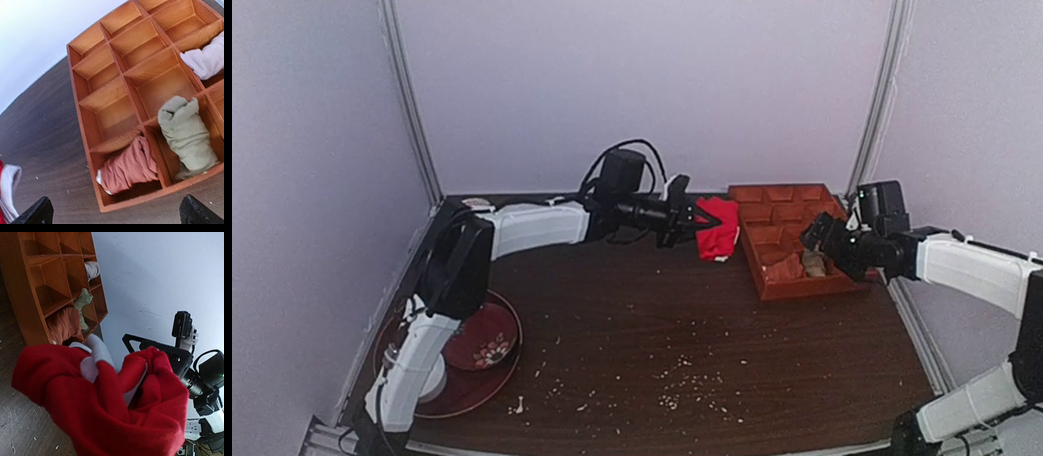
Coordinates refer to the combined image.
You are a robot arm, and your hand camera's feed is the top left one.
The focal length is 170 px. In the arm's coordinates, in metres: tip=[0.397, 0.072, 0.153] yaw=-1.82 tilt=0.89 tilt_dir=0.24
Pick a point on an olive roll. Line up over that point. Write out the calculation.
Olive roll: at (188, 133)
Where the gripper would land: (159, 191)
Offset right in the picture ≈ 0.037 m
Offset up in the picture ≈ 0.063 m
Picture right, in the arm's axes = (cos(yaw), sin(yaw)) = (cos(-1.82), sin(-1.82)) = (-0.247, -0.969)
Picture up, in the arm's axes = (-sin(yaw), cos(yaw)) = (0.969, -0.247)
Move = offset right * picture right + offset up * picture up = 0.037 * (-0.247, -0.969) + 0.063 * (0.969, -0.247) = (0.052, -0.051) m
Target = tip + move = (0.397, 0.072) + (0.052, -0.051) = (0.449, 0.021) m
Distance to move = sqrt(0.052^2 + (-0.051)^2) = 0.073 m
Lined up already (within 0.02 m)? 0.073 >= 0.02, so no
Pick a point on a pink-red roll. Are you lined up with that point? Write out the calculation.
Pink-red roll: at (129, 165)
Where the gripper would land: (159, 191)
Offset right in the picture ≈ -0.038 m
Offset up in the picture ≈ 0.033 m
Picture right, in the arm's axes = (cos(yaw), sin(yaw)) = (cos(-1.82), sin(-1.82)) = (-0.247, -0.969)
Picture up, in the arm's axes = (-sin(yaw), cos(yaw)) = (0.969, -0.247)
Move = offset right * picture right + offset up * picture up = -0.038 * (-0.247, -0.969) + 0.033 * (0.969, -0.247) = (0.041, 0.029) m
Target = tip + move = (0.397, 0.072) + (0.041, 0.029) = (0.438, 0.101) m
Distance to move = sqrt(0.041^2 + 0.029^2) = 0.050 m
Lined up (within 0.02 m)? 0.050 >= 0.02, so no
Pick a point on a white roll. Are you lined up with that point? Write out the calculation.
White roll: at (215, 52)
Where the gripper would land: (159, 191)
Offset right in the picture ≈ 0.095 m
Offset up in the picture ≈ 0.152 m
Picture right, in the arm's axes = (cos(yaw), sin(yaw)) = (cos(-1.82), sin(-1.82)) = (-0.247, -0.969)
Picture up, in the arm's axes = (-sin(yaw), cos(yaw)) = (0.969, -0.247)
Move = offset right * picture right + offset up * picture up = 0.095 * (-0.247, -0.969) + 0.152 * (0.969, -0.247) = (0.124, -0.130) m
Target = tip + move = (0.397, 0.072) + (0.124, -0.130) = (0.521, -0.058) m
Distance to move = sqrt(0.124^2 + (-0.130)^2) = 0.180 m
Lined up (within 0.02 m)? 0.180 >= 0.02, so no
